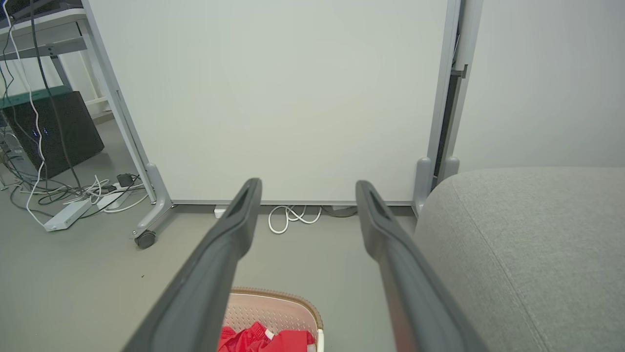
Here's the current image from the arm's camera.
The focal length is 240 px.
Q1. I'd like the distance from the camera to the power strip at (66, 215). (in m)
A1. approximately 1.007 m

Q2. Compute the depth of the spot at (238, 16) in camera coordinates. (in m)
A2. approximately 0.605 m

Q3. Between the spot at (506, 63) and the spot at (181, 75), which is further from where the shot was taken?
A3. the spot at (181, 75)

